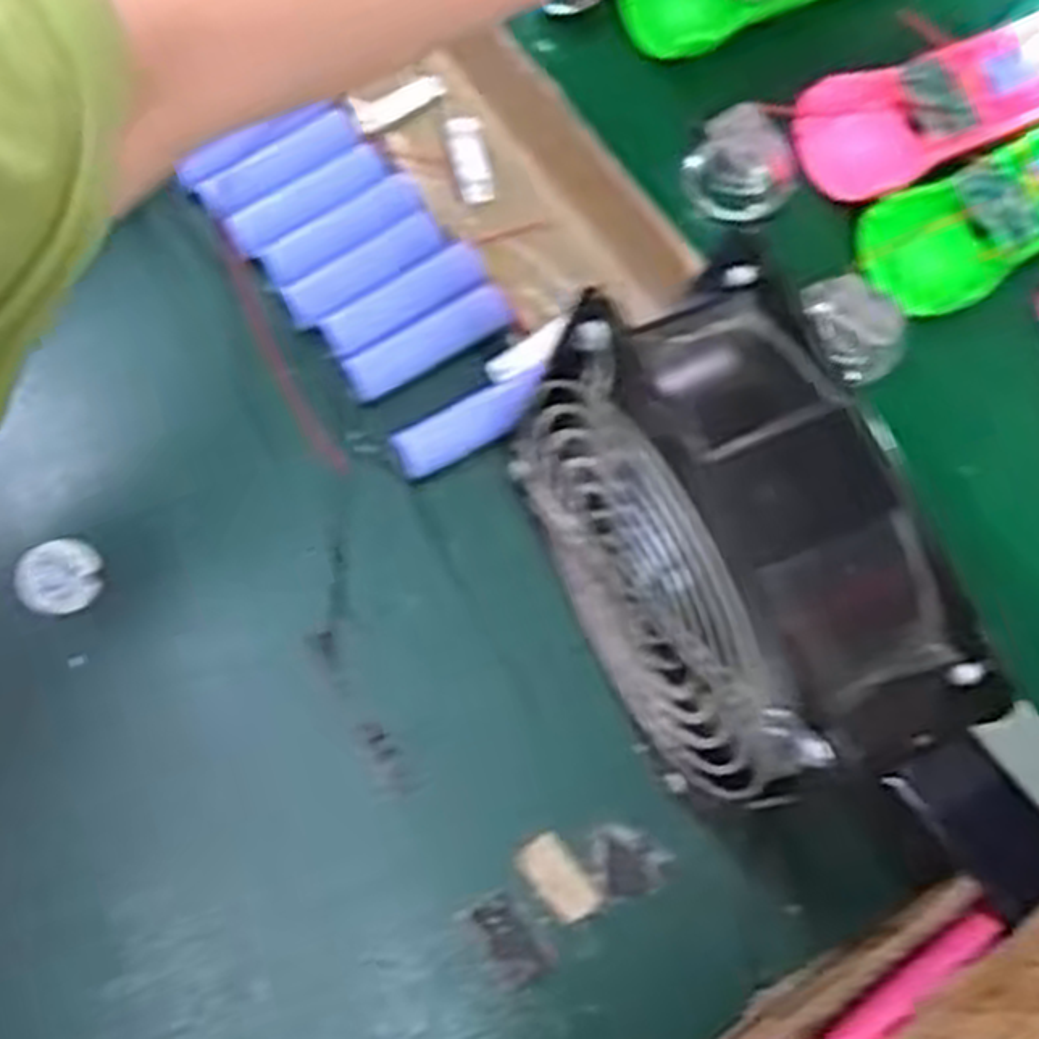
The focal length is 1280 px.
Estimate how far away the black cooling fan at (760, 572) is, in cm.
39.8
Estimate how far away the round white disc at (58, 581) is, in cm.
46.4
